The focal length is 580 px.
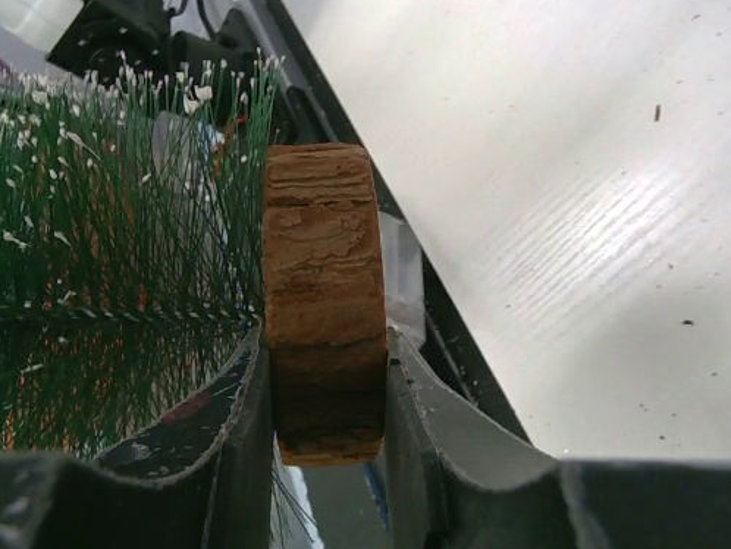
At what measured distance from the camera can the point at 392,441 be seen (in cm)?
10.8

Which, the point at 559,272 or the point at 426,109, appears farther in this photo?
the point at 426,109

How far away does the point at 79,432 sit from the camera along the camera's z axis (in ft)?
0.526

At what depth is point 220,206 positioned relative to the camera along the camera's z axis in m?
0.156

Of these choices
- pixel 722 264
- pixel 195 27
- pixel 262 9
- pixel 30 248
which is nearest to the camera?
pixel 30 248

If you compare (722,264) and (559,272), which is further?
(559,272)

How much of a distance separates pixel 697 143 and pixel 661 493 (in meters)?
0.194

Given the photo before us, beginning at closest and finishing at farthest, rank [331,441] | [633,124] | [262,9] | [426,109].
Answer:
[331,441] < [633,124] < [426,109] < [262,9]

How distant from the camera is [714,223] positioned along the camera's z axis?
0.186 m

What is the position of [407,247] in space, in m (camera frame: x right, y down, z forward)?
(0.021, -0.014, 0.288)

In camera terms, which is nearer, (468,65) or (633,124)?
(633,124)

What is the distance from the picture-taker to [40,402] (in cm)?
15.7

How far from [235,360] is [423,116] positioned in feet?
0.724

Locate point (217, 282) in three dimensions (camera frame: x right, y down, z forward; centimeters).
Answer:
(-4.1, 0.2, 15.8)

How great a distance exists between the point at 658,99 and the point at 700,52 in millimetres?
19

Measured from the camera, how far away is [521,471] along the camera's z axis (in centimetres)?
6.7

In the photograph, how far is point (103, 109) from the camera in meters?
0.150

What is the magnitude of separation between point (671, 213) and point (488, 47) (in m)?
0.125

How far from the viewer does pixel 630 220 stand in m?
0.208

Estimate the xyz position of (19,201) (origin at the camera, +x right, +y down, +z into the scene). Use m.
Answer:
(-0.091, -0.019, 0.148)

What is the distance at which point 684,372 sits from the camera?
0.187 m

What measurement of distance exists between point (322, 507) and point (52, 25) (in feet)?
1.102
